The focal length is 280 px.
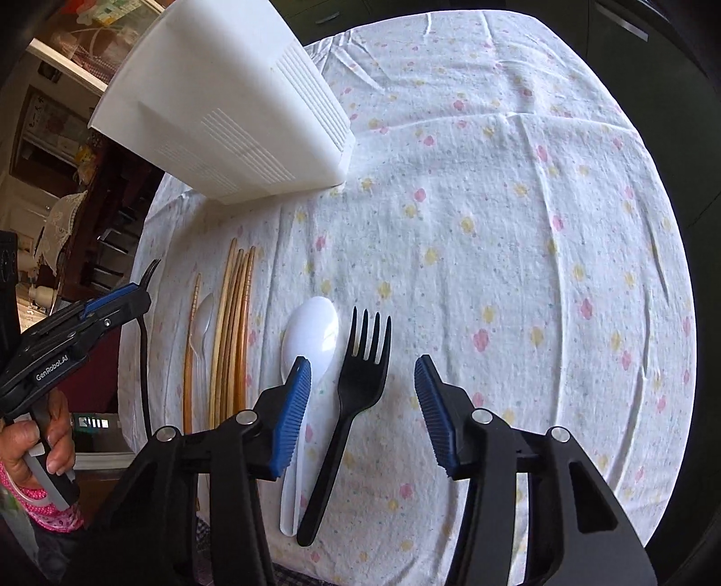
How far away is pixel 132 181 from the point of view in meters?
1.331

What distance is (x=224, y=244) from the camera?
218 millimetres

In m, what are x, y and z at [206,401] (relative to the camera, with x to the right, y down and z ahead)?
(-0.123, 0.084, 0.190)

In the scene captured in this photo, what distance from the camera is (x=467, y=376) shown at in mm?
125

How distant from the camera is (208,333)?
203mm

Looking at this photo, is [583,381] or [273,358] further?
[273,358]

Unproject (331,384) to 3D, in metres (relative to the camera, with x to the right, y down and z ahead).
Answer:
(-0.015, 0.049, 0.152)

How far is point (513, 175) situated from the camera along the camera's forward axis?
0.444 ft

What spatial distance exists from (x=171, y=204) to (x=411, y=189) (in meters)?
0.317

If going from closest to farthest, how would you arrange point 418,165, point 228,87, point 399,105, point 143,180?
point 228,87, point 418,165, point 399,105, point 143,180

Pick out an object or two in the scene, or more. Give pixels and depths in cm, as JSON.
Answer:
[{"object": "white spoon", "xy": [309, 343], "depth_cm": 16.0}, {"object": "black fork", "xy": [349, 406], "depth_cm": 14.2}, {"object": "flowered tablecloth", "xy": [518, 235], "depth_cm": 12.9}]

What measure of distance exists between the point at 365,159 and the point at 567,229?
0.454 feet

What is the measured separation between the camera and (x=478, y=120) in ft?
0.493

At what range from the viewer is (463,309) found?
0.133 m

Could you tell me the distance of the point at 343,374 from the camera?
147 millimetres

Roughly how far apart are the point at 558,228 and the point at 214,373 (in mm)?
247

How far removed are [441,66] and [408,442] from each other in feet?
0.961

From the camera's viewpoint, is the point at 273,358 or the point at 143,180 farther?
the point at 143,180
